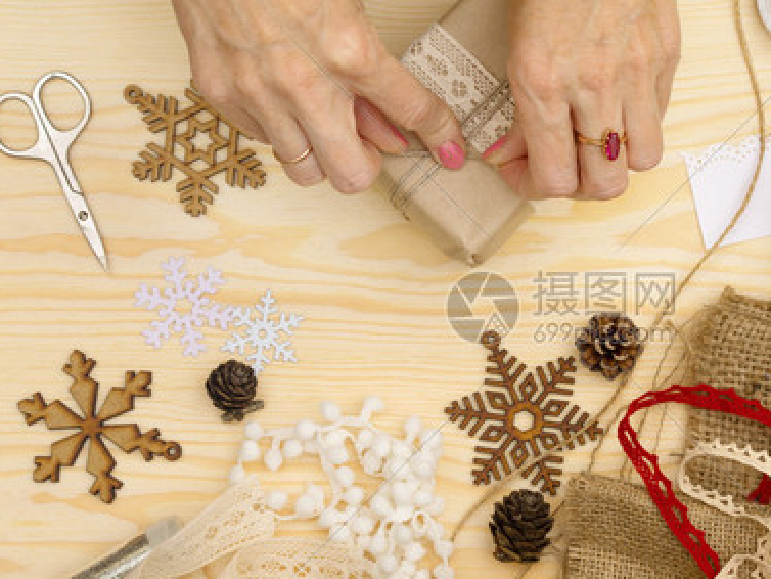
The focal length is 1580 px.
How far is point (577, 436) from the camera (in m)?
0.784
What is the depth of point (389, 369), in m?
0.793
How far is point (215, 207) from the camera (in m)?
0.799
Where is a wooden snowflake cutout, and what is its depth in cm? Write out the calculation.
Position in the image: (95, 428)
Edge pixels: (19, 406), (180, 451)
Size in pixels = √((180 - 19)² + (451 - 406)²) = 167 px
True size ≈ 8.4 cm
Distance from the camera = focal length × true size / size in pixels = 1580 × 8.4 / 167 = 79.5 cm
